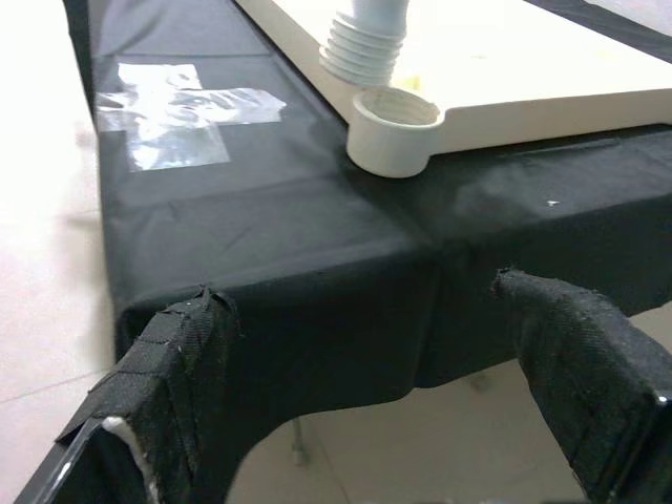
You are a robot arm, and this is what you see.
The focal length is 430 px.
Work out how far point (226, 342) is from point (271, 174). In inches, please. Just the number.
7.5
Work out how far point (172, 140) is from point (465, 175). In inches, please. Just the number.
8.0
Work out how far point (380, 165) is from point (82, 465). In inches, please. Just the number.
9.7
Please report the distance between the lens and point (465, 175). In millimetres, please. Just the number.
301
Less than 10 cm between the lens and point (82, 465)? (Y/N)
Y
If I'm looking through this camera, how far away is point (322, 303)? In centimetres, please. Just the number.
22.3
